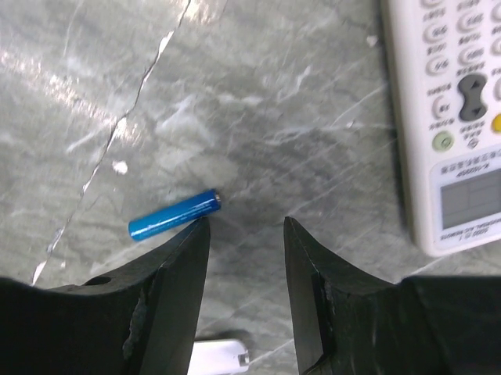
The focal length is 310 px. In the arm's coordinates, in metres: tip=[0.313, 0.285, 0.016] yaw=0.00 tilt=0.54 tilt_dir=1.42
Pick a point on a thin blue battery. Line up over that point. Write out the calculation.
Thin blue battery: at (204, 203)
Going straight down, the gripper lands at: (244, 220)
Gap right in the image ≈ -0.018 m
Gap up in the image ≈ 0.012 m
Image right, in the arm's axes = (cos(yaw), sin(yaw)) = (cos(0.00), sin(0.00)) = (1.000, 0.000)
Image up, in the arm's axes = (-sin(yaw), cos(yaw)) = (0.000, 1.000)
Move = gap right * image right + gap up * image up = -0.018 * (1.000, 0.000) + 0.012 * (0.000, 1.000) = (-0.018, 0.012) m
Goal = tip + move = (0.313, 0.285) + (-0.018, 0.012) = (0.295, 0.297) m
Length of the move = sqrt((-0.018)^2 + 0.012^2) = 0.022 m
Lined up before moving (within 0.02 m)? 0.022 >= 0.02, so no
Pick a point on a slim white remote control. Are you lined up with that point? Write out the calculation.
Slim white remote control: at (442, 42)
Going straight down, the gripper lands at: (244, 220)
Gap right in the image ≈ 0.072 m
Gap up in the image ≈ 0.079 m
Image right, in the arm's axes = (cos(yaw), sin(yaw)) = (cos(0.00), sin(0.00)) = (1.000, 0.000)
Image up, in the arm's axes = (-sin(yaw), cos(yaw)) = (0.000, 1.000)
Move = gap right * image right + gap up * image up = 0.072 * (1.000, 0.000) + 0.079 * (0.000, 1.000) = (0.072, 0.079) m
Goal = tip + move = (0.313, 0.285) + (0.072, 0.079) = (0.385, 0.364) m
Length of the move = sqrt(0.072^2 + 0.079^2) = 0.107 m
Lined up (within 0.02 m)? 0.107 >= 0.02, so no
